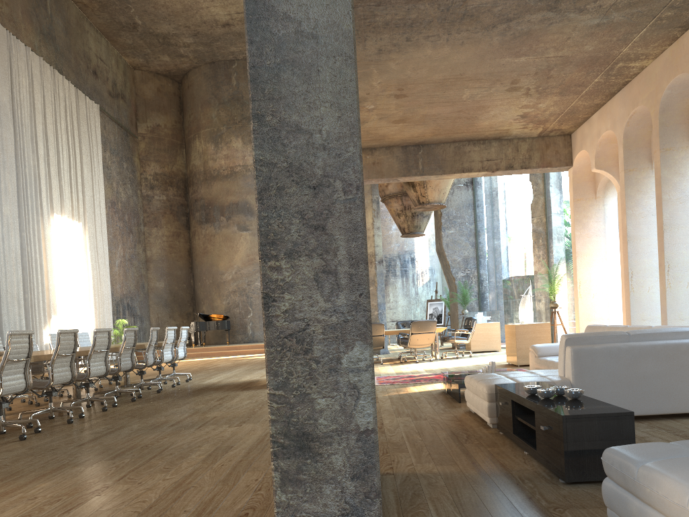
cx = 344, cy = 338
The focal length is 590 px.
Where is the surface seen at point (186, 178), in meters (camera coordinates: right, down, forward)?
(-6.77, -6.88, 25.38)

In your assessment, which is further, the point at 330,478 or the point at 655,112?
the point at 655,112

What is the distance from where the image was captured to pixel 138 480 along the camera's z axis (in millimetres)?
3709

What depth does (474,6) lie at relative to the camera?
18.5ft

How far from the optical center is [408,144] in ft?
32.6

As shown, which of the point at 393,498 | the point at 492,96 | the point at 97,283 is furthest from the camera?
the point at 97,283

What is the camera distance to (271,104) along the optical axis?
2406 millimetres

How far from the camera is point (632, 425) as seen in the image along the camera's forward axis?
306cm

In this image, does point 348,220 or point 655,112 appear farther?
point 655,112

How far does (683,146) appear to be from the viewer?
279 inches

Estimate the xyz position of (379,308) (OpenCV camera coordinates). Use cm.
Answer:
(95, -81, 1614)

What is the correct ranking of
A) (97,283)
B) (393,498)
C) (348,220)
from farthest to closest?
1. (97,283)
2. (393,498)
3. (348,220)

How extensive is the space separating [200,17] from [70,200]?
7939 mm

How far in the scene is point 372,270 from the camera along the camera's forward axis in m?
16.2

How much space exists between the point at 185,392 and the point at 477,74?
19.8ft

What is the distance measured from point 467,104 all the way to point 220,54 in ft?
58.4

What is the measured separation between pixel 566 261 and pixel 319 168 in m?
27.5

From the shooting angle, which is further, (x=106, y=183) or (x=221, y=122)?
(x=221, y=122)

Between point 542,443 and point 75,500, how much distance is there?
8.85 feet

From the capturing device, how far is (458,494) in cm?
304

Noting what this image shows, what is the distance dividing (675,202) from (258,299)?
59.5 feet

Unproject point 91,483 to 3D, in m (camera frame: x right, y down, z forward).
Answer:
(-1.59, 0.91, 3.71)

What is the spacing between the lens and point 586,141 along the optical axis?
930 centimetres
